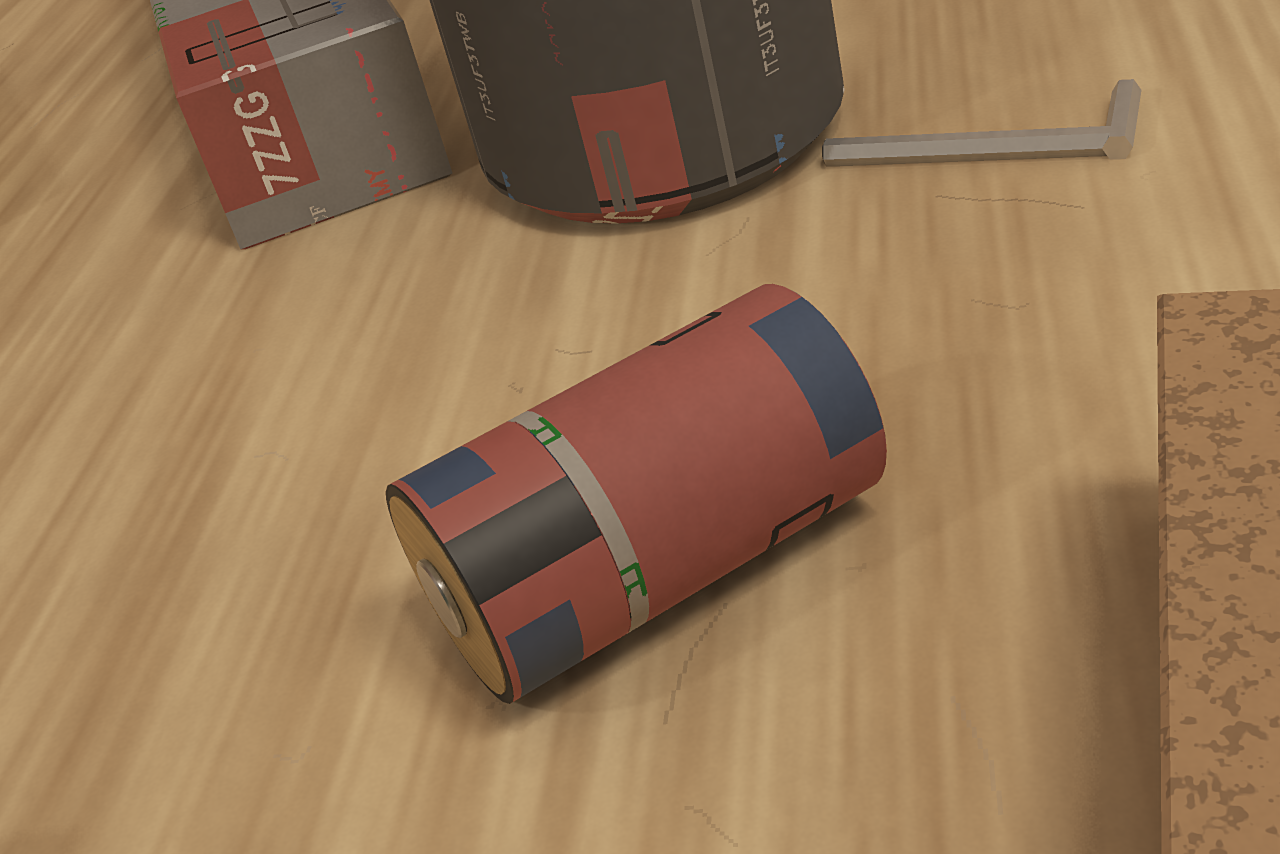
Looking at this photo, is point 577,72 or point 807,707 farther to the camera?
point 577,72

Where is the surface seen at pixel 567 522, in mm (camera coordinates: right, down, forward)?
(-9, 12, 199)

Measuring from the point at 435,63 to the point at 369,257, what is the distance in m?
0.09

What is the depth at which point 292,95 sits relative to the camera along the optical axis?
1.062 feet

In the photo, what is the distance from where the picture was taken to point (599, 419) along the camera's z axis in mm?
206

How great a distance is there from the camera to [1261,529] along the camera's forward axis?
0.523 feet

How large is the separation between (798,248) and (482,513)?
114mm

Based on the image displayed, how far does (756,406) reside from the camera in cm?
20.8

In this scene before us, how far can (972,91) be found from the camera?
32.4 centimetres

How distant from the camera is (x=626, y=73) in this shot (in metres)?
0.29

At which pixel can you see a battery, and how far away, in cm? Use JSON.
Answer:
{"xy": [638, 486], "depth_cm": 20.2}

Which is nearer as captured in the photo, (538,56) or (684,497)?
(684,497)

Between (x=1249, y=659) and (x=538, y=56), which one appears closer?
(x=1249, y=659)

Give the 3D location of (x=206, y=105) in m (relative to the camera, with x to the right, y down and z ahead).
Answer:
(-0.087, -0.064, 0.319)

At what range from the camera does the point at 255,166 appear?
1.078 feet

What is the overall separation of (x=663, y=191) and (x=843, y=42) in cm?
8.1

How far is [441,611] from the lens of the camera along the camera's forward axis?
21.0cm

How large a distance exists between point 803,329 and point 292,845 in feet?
0.31
